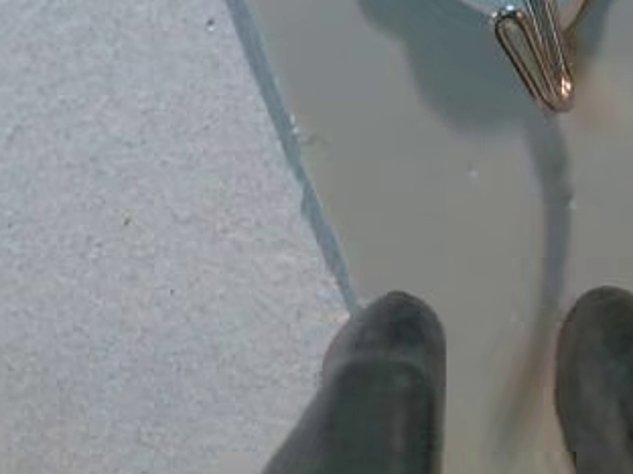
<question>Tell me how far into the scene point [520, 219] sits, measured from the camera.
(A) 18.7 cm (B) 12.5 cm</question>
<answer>B</answer>
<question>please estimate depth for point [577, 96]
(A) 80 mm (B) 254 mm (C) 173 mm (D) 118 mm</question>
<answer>D</answer>
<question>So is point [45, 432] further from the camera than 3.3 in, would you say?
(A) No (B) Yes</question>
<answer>B</answer>
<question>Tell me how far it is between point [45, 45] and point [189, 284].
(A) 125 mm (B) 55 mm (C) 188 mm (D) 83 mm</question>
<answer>B</answer>
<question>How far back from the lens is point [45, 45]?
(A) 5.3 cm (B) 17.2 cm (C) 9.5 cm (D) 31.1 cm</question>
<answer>B</answer>
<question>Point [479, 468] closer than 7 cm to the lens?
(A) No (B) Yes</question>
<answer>A</answer>
